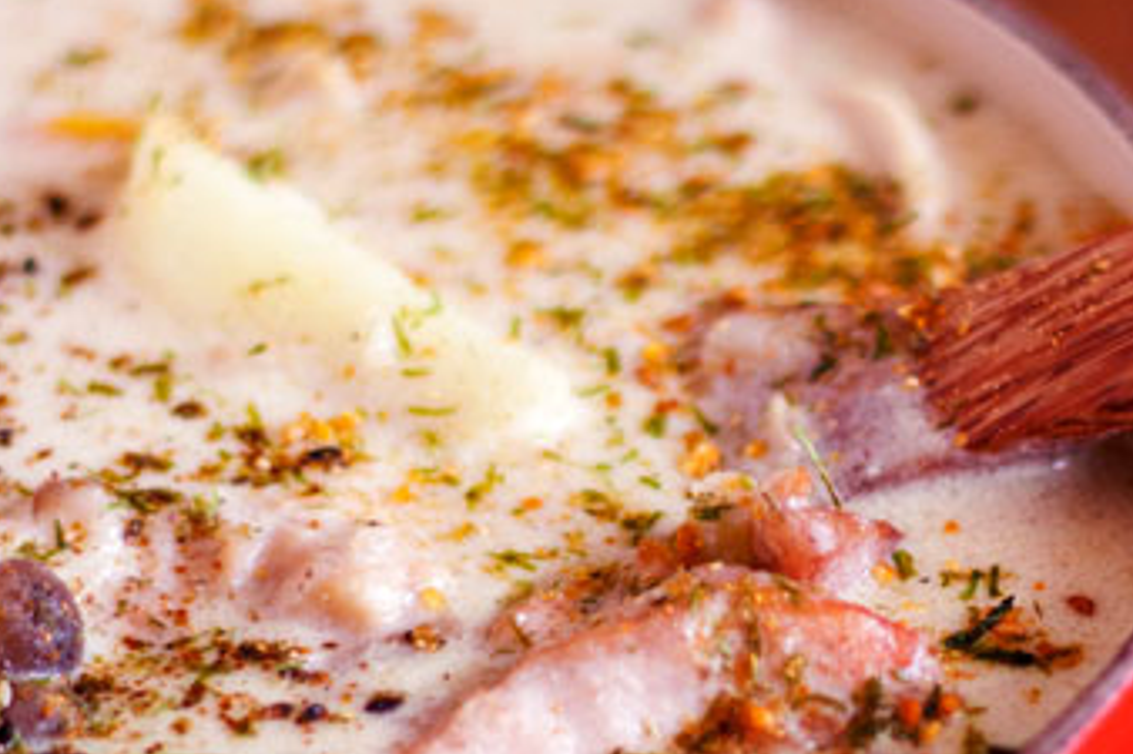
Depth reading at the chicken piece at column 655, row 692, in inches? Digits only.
15.5

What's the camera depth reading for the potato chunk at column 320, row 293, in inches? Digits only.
16.9

